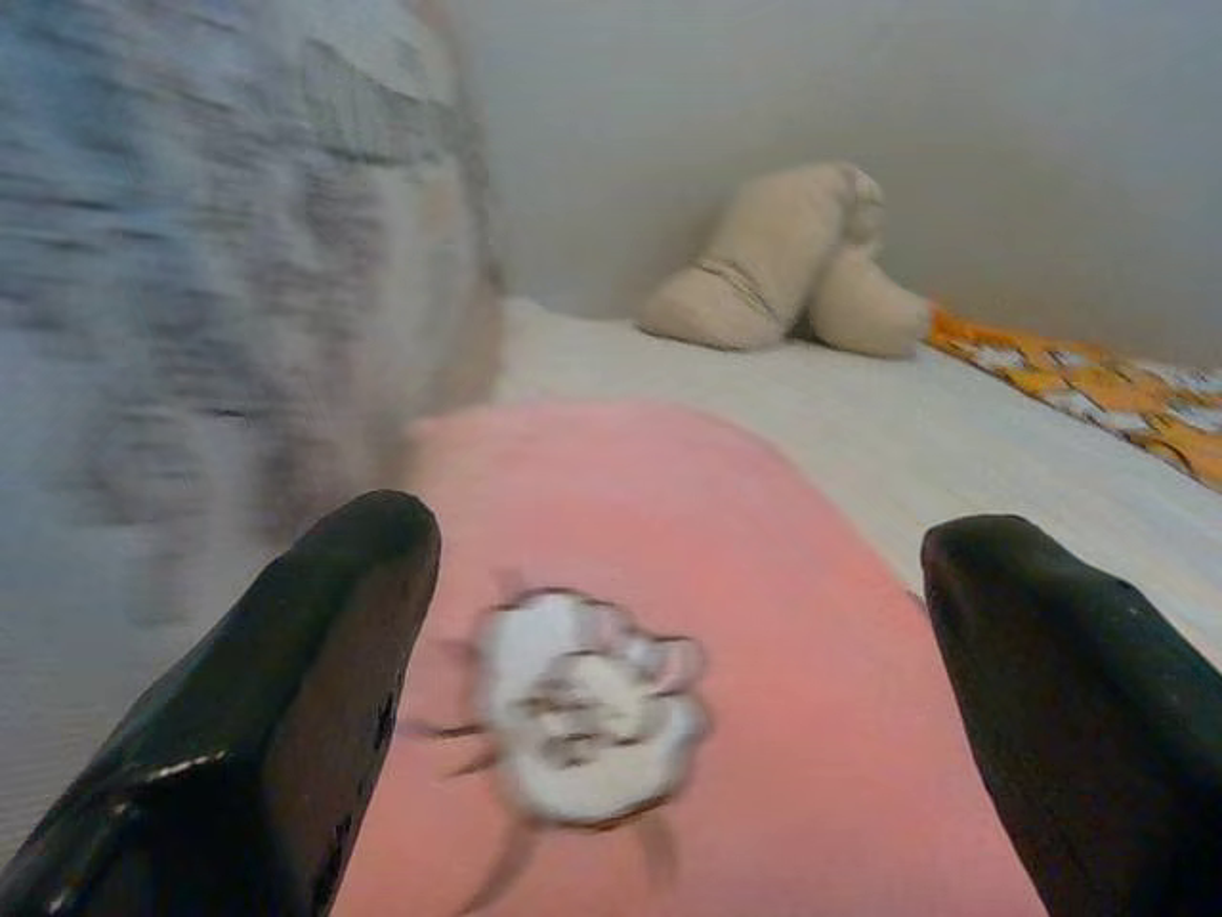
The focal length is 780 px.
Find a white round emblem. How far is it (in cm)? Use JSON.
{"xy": [573, 703], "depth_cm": 23.4}
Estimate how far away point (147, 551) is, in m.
0.174
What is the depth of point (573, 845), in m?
0.204
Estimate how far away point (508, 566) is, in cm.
28.3
